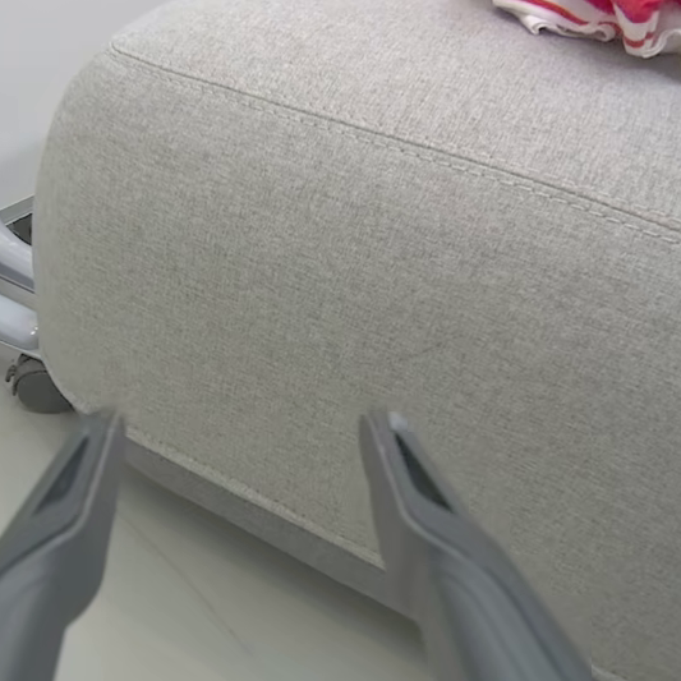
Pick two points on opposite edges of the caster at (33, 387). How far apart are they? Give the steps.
Physical size ≈ 5.4 cm
Opposite edges: (16, 361), (51, 413)
Size in the image = √((51 − 16)² + (413 − 361)²) = 63 px
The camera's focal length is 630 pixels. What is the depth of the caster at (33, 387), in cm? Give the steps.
Depth = focal length × physical size ÷ size in the image = 630 × 5.4 ÷ 63 = 54.0 cm
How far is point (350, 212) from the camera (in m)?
0.257
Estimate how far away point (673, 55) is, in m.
0.284
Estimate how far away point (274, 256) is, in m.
0.275
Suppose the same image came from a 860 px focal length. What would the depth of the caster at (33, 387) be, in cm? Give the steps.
Depth = focal length × physical size ÷ size in the image = 860 × 5.4 ÷ 63 = 73.7 cm
